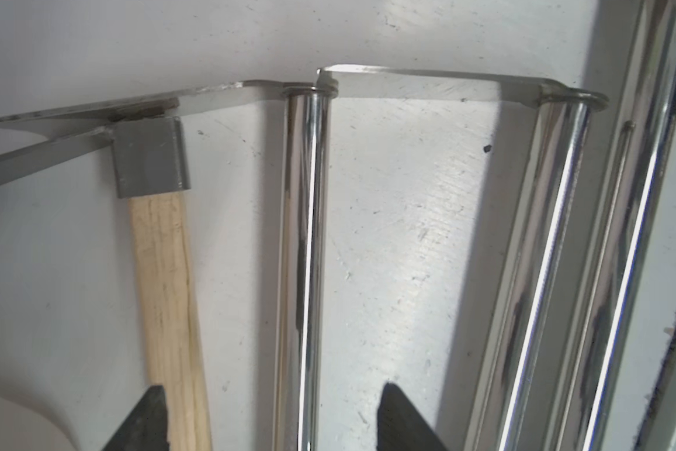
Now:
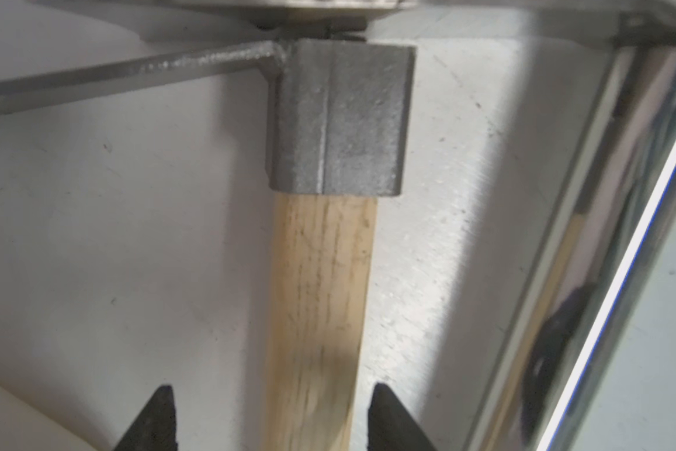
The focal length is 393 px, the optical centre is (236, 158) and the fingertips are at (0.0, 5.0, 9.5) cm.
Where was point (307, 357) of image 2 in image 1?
[155, 293]
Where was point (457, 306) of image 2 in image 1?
[260, 260]
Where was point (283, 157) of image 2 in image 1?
[120, 180]
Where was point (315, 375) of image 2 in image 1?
[163, 303]
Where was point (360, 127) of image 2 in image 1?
[159, 159]
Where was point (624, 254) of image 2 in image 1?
[309, 214]
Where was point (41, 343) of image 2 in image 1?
[2, 348]
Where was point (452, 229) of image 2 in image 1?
[247, 212]
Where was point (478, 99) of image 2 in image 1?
[243, 137]
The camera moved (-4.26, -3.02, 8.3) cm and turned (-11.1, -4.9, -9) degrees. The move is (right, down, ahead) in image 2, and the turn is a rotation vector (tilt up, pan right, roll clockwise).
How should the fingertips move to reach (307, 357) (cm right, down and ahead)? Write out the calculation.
Match in image 1: (155, 293)
Lens distortion: small
Without the rotation = (155, 293) rotated by (11.1, 4.9, 9) degrees = (179, 200)
Disparity in y = 200 - 357 = -157 px
Pixels from centre = 200 - 158 = 42 px
Depth = (focal length * move down - pixels from centre * move ahead) / disparity = (393 * (-3.02) - 42 * 8.3) / (-157) = (-1186.86 - 348.6) / (-157) = -1535.46 / (-157) = 9.8 cm
Right of the camera: about 1.7 cm
Down from the camera: about 4.6 cm
From the fingertips = (right, down, depth) - fingertips = (1.7, 4.6, 9.8) - (0.0, 5.0, 9.5) = (1.7, -0.4, 0.3) cm
Between the fingers? yes
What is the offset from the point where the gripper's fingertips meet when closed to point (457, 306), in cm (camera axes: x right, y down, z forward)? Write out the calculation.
Match in image 1: (260, 260)
Lens distortion: small
Without the rotation = (260, 260) rotated by (11.1, 4.9, 9) degrees = (283, 187)
Disparity in x = 283 - 457 = -174 px
Pixels from centre = 283 - 236 = 47 px
Depth = (focal length * move right - pixels from centre * move ahead) / disparity = (393 * (-4.26) - 47 * 8.3) / (-174) = (-1674.18 - 390.1) / (-174) = -2064.28 / (-174) = 11.9 cm
Right of the camera: about 6.7 cm
Down from the camera: about 4.1 cm
From the fingertips = (right, down, depth) - fingertips = (6.7, 4.1, 11.9) - (0.0, 5.0, 9.5) = (6.7, -0.9, 2.4) cm
Between the fingers? no
